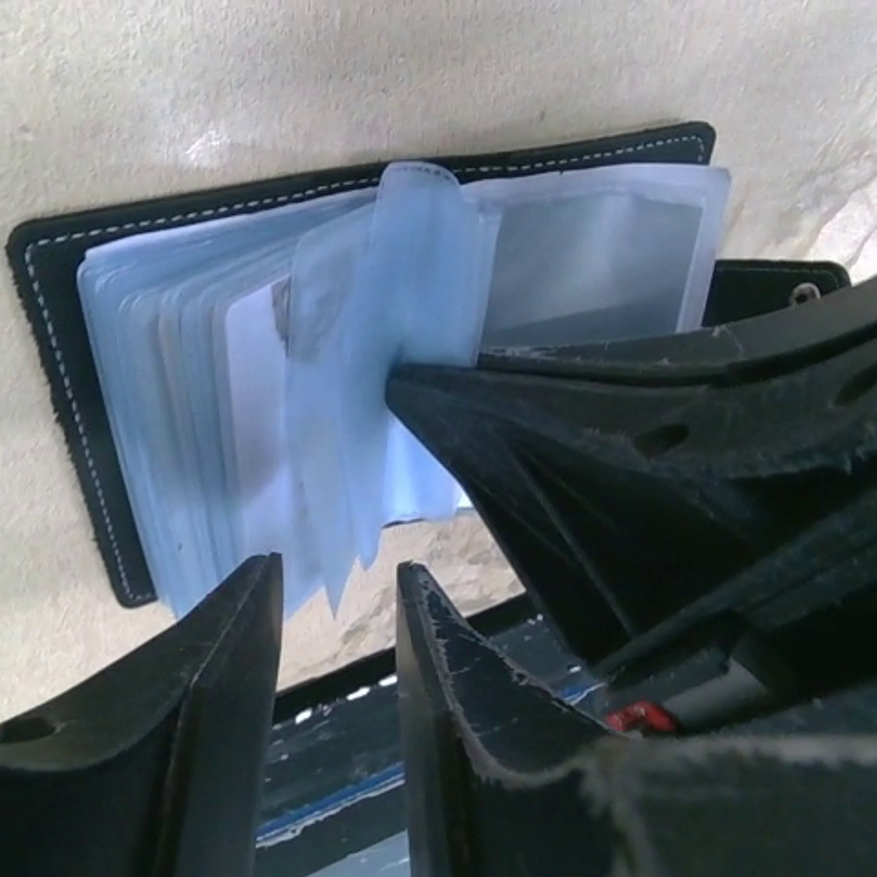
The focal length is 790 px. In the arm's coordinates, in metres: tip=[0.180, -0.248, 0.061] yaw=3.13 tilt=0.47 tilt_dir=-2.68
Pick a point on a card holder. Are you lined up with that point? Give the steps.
Card holder: pixel (50, 311)
Where the gripper would land: (280, 476)
Error right in the image ≈ -0.037 m
Error up in the image ≈ 0.042 m
Image right, in the arm's axes = (cos(yaw), sin(yaw)) = (cos(3.13), sin(3.13)) = (-1.000, 0.012)
Image up, in the arm's axes = (-sin(yaw), cos(yaw)) = (-0.012, -1.000)
Move = error right · image right + error up · image up = -0.037 · (-1.000, 0.012) + 0.042 · (-0.012, -1.000) = (0.036, -0.042) m
Goal = tip + move = (0.180, -0.248) + (0.036, -0.042) = (0.216, -0.290) m
Distance to move = √(0.036² + (-0.042)²) = 0.055 m
Lined up (within 0.02 m)? 0.055 ≥ 0.02, so no
